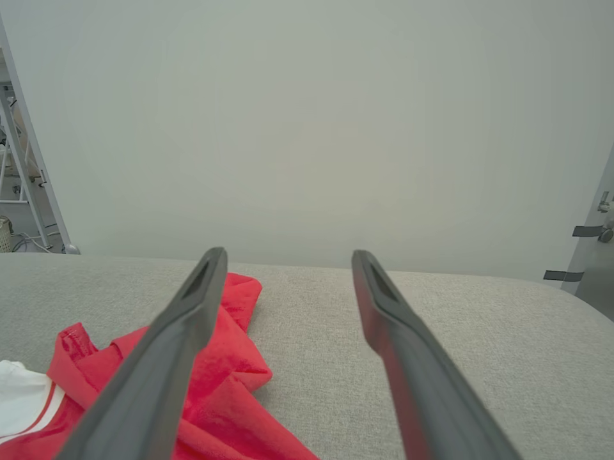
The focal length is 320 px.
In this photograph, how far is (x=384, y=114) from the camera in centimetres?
55.7

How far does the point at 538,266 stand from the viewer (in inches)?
24.58

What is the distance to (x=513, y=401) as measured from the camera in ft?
0.898

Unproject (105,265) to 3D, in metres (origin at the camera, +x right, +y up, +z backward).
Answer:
(-0.324, -0.058, -0.473)

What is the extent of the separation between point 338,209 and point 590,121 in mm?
423

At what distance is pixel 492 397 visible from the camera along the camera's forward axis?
0.275 meters

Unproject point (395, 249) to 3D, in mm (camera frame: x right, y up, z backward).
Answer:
(178, -41, -658)

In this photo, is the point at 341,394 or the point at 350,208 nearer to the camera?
the point at 341,394

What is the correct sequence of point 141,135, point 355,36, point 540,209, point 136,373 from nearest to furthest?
point 136,373, point 355,36, point 540,209, point 141,135

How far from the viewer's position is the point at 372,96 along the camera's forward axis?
549 mm

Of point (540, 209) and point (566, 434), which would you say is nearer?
point (566, 434)

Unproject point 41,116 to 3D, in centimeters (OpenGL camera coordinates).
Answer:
(-62.8, 27.0, -67.1)

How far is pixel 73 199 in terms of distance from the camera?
75.2cm

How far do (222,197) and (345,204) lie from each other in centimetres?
26.4

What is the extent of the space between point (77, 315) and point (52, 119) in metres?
0.581

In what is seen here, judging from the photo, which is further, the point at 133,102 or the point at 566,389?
the point at 133,102

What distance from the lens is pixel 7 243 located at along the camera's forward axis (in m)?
1.230

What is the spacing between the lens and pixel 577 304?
435 mm

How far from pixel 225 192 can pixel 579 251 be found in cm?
68.7

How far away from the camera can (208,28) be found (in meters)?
0.539

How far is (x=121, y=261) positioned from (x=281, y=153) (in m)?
0.351

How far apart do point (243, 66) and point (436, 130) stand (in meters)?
0.359

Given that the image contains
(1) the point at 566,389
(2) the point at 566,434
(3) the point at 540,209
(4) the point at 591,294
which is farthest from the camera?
(4) the point at 591,294
